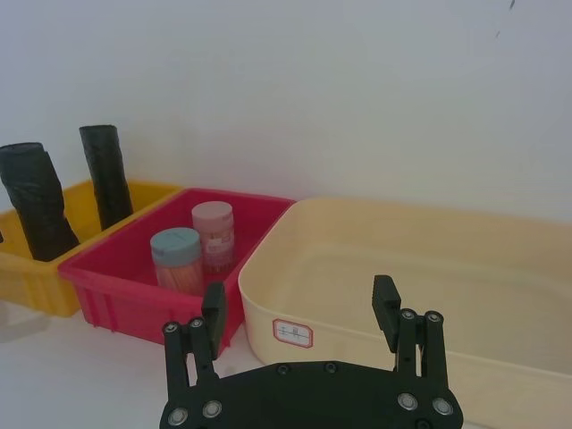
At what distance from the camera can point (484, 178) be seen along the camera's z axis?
0.421 meters

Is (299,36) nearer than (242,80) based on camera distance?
Yes

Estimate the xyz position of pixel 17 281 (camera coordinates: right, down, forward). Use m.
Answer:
(-0.282, 0.070, 0.363)

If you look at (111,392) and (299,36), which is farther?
(299,36)

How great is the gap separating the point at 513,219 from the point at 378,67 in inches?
9.46

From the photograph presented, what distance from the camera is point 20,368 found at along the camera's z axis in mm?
313

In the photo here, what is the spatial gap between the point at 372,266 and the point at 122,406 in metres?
0.305

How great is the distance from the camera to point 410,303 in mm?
388

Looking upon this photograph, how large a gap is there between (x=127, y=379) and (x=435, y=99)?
0.428 metres

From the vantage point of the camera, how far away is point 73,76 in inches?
21.51

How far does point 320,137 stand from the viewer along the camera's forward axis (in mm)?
463

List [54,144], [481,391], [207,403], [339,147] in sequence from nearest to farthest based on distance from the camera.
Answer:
[207,403], [481,391], [339,147], [54,144]

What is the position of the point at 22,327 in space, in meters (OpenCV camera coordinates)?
(-0.271, 0.116, 0.356)

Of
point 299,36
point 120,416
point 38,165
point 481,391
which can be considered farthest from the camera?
point 299,36

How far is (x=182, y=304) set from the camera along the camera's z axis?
0.946 feet

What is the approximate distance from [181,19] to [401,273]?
431 mm

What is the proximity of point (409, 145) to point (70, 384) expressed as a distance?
43.1 centimetres

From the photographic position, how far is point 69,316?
369 mm

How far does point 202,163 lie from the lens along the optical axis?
53.3 centimetres

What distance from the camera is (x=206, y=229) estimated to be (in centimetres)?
41.0

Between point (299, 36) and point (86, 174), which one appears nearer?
point (299, 36)

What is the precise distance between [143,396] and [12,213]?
32.9 centimetres

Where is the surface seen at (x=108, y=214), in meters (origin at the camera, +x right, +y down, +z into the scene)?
(-0.251, -0.001, 0.489)
